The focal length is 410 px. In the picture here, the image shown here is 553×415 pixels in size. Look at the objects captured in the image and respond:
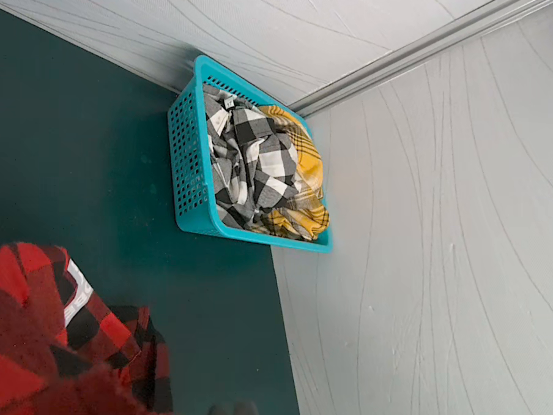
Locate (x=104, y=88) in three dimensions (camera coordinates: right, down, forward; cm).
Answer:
(-24.2, -15.6, 55.1)

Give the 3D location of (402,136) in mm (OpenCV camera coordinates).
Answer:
(214, -117, 748)

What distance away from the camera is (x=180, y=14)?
1.787 ft

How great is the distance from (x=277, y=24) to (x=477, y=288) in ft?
1.557

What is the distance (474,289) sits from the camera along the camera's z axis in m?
0.658

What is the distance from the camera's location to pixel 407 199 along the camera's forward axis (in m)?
0.727

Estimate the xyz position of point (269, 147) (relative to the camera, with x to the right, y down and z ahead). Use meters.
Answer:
(-0.015, -0.092, 0.668)

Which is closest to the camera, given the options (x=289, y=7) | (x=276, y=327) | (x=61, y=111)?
(x=61, y=111)

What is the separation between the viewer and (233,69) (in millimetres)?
683

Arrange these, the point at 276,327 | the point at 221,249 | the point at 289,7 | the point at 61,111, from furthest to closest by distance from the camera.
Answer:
1. the point at 276,327
2. the point at 221,249
3. the point at 289,7
4. the point at 61,111

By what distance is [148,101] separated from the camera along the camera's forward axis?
2.031 feet

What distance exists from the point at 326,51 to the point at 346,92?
0.357 ft

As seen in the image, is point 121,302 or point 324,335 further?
point 324,335

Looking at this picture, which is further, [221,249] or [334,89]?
[334,89]

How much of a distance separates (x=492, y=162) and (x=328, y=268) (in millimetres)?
309

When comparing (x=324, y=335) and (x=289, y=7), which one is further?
(x=324, y=335)

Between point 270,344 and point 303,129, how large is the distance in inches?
14.48

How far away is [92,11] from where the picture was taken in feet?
1.646

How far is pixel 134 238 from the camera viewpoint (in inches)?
20.73

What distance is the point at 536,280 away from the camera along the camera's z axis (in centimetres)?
62.0

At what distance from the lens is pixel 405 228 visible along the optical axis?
0.722 m

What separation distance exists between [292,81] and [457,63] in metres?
0.274

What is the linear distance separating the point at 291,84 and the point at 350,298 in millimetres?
379
